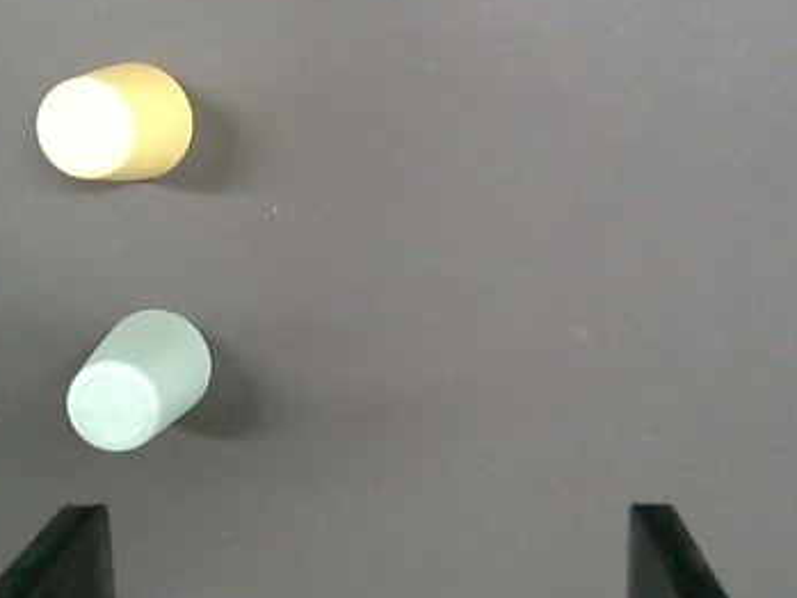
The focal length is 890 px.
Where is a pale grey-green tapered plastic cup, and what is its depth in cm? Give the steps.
Pixel: (147, 375)
Edges: (101, 344), (175, 418)
Size in the image = sqrt((175 - 101)^2 + (418 - 344)^2) = 105 px
Real size: about 6.4 cm
Distance = focal length * real size / size in the image = 890 * 6.4 / 105 = 54.2 cm
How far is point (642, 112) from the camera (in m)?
0.571
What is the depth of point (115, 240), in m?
0.591
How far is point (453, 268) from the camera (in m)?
0.590
